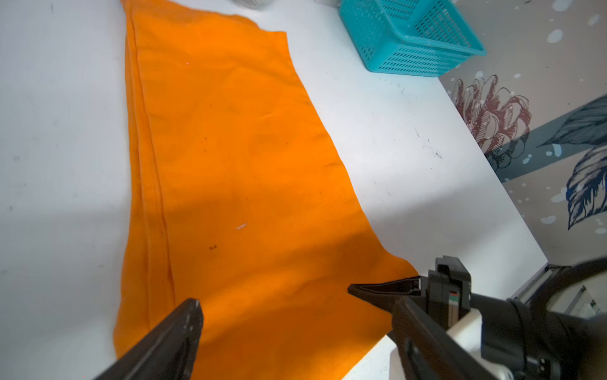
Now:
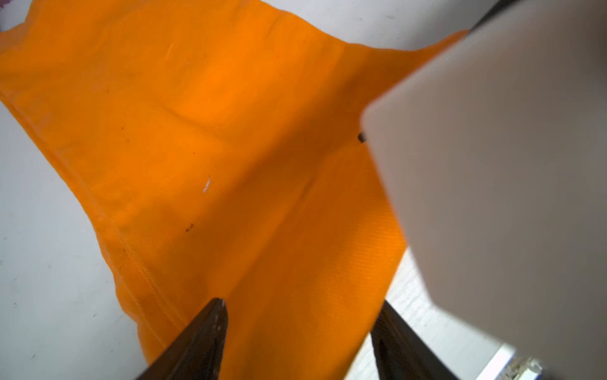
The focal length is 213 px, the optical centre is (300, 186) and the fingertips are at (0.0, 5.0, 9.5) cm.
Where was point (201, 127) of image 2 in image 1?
[259, 184]
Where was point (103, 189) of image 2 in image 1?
[169, 172]
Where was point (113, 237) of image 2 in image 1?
[157, 215]
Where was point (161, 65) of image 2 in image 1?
[256, 118]
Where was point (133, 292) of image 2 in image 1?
[152, 271]
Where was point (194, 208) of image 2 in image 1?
[223, 235]
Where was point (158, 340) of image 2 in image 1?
[149, 321]
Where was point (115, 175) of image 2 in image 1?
[182, 168]
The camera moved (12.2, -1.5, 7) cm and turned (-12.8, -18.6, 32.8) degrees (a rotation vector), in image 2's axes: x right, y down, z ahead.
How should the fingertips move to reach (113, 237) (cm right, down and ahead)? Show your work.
In image 1: (157, 215)
Lens distortion: small
With the camera's turn undone = (157, 215) rotated by (12.8, 18.6, -32.8) degrees = (261, 212)
Disparity in x = 261 - 113 = 148 px
Pixels from centre = 261 - 300 = -39 px
Depth = (focal length × move right - pixels from centre × move ahead) / disparity = (213 × 12.2 - (-39) × 7) / 148 = (2598.6 - (-273)) / 148 = 2871.6 / 148 = 19.4 cm
Right of the camera ≈ -17.0 cm
Down from the camera ≈ 4.4 cm
Offset = (right, down, depth) - fingertips = (-17.0, 4.4, 19.4) - (0.0, 5.0, 9.5) = (-17.0, -0.6, 9.9) cm
Would closing now pinch that exact spot? no
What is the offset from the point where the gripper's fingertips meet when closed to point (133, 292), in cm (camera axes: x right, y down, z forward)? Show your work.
In image 1: (152, 271)
Lens distortion: small
With the camera's turn undone = (152, 271) rotated by (12.8, 18.6, -32.8) degrees = (285, 251)
Disparity in x = 285 - 133 = 152 px
Pixels from centre = 285 - 300 = -15 px
Depth = (focal length × move right - pixels from centre × move ahead) / disparity = (213 × 12.2 - (-15) × 7) / 152 = (2598.6 - (-105)) / 152 = 2703.6 / 152 = 17.8 cm
Right of the camera ≈ -13.9 cm
Down from the camera ≈ 8.3 cm
Offset = (right, down, depth) - fingertips = (-13.9, 8.3, 17.8) - (0.0, 5.0, 9.5) = (-13.9, 3.3, 8.3) cm
Would closing now pinch that exact spot? no
